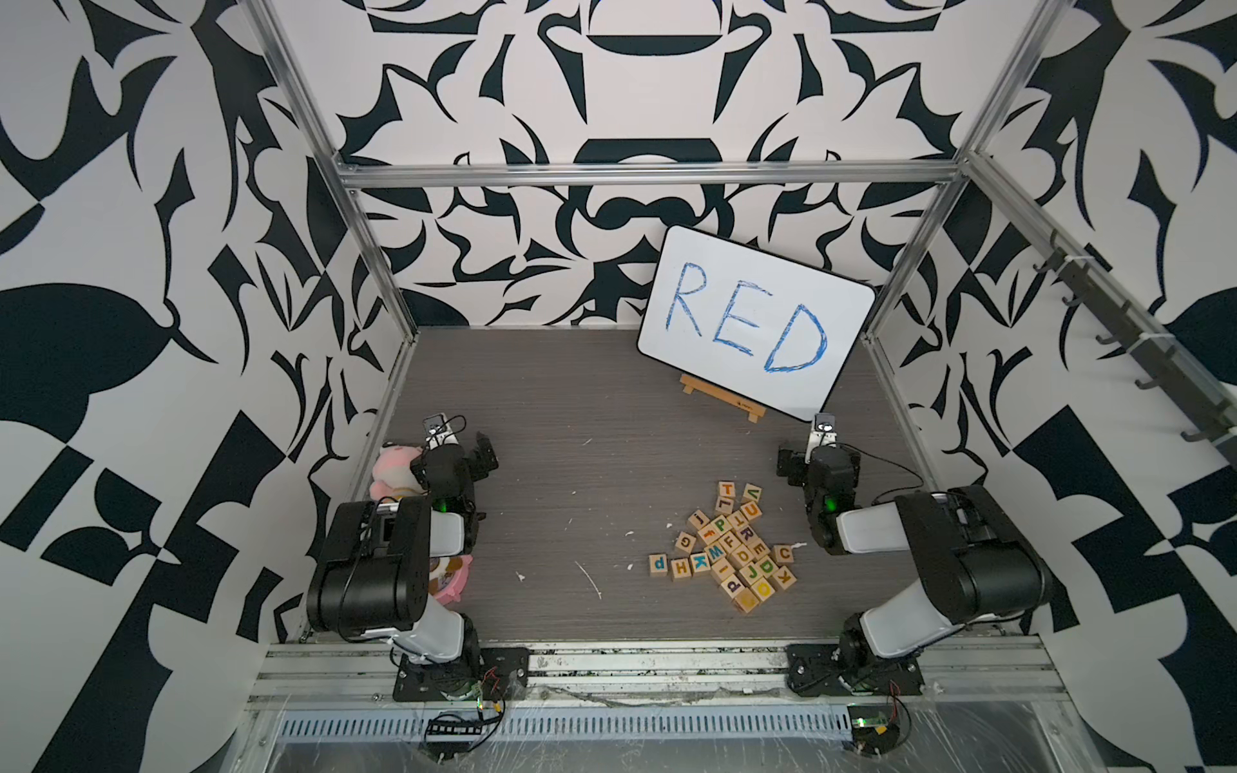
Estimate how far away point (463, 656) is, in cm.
65.6
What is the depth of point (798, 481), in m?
0.903
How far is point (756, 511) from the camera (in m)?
0.899
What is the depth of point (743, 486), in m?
0.934
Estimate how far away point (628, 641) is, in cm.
79.4
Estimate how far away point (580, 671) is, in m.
0.769
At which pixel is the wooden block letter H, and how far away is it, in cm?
(680, 567), 83.5 cm
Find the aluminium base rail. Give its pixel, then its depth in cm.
(551, 673), 76.8 cm
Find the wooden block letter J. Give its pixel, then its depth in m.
(752, 572), 0.832 m
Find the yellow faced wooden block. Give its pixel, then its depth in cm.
(745, 601), 80.3 cm
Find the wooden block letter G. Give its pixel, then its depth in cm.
(684, 543), 85.9 cm
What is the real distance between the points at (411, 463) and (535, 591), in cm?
31.1
